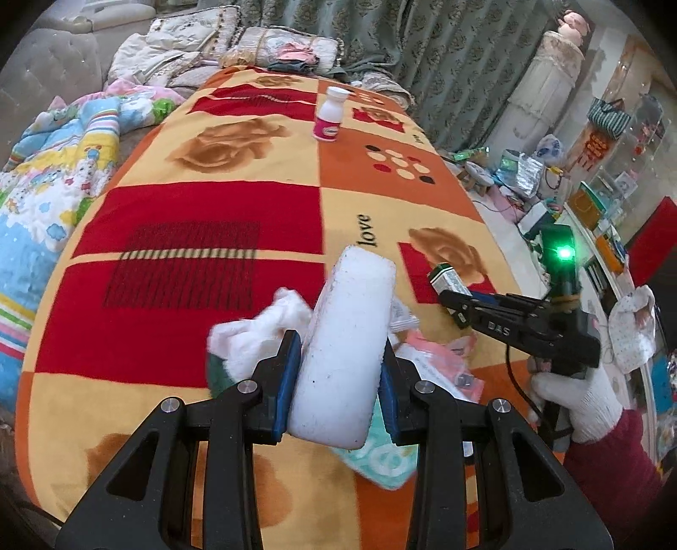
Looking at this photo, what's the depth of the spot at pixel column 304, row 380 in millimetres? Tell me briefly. The depth of the spot at pixel column 304, row 380 is 91 mm.
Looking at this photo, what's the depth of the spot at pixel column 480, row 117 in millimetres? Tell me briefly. The depth of the spot at pixel column 480, row 117 is 1795 mm.
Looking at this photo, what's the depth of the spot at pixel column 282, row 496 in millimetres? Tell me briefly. The depth of the spot at pixel column 282, row 496 is 137 mm.
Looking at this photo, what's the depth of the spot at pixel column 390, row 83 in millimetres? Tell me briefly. The depth of the spot at pixel column 390, row 83 is 1109 mm.
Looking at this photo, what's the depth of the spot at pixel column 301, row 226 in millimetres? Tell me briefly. The depth of the spot at pixel column 301, row 226 is 297 mm.
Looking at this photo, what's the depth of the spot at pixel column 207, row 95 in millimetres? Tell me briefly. The depth of the spot at pixel column 207, row 95 is 474 mm.
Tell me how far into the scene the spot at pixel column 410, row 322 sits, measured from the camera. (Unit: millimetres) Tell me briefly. Along the camera's viewing axis, the spot at pixel column 410, row 322 is 222 mm out.
